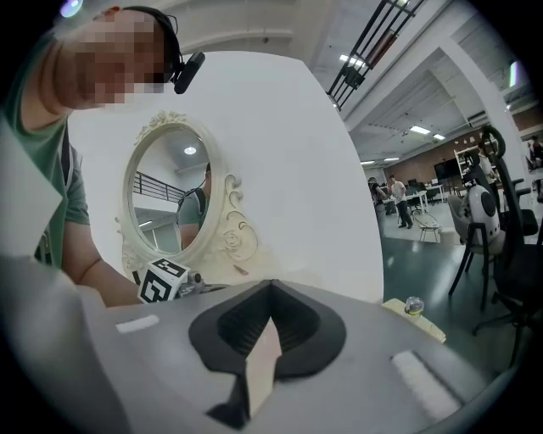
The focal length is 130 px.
(1) How far does the point at (x=372, y=114) lie from the point of view of this shot? A rough figure will do. Tell me briefly.
Solution: Estimated at 1421mm.
(2) Where along the depth axis is the point at (x=305, y=243), counting from the camera? A rough figure will do. Tell me briefly.
Solution: I'd say 469mm.
(3) Out of the point at (x=372, y=134) and the point at (x=265, y=172), which is closer in? Tell me briefly.
Solution: The point at (x=265, y=172) is closer.
